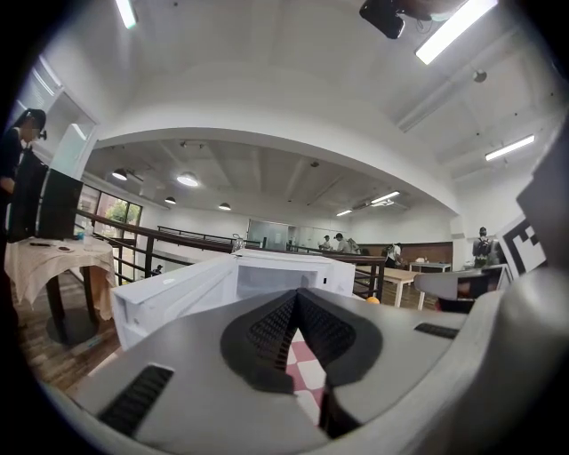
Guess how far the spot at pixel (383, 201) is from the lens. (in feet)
About 12.3 feet
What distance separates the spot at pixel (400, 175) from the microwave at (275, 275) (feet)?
About 7.2 feet
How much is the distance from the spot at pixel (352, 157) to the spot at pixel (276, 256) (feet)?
About 5.0 feet
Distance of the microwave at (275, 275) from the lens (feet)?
About 1.5 feet
